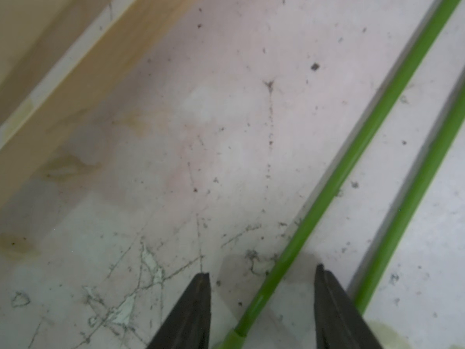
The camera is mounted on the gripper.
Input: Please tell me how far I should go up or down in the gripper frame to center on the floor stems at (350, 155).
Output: Up: 4.2cm.
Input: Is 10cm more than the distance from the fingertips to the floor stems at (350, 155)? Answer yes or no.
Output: Yes.
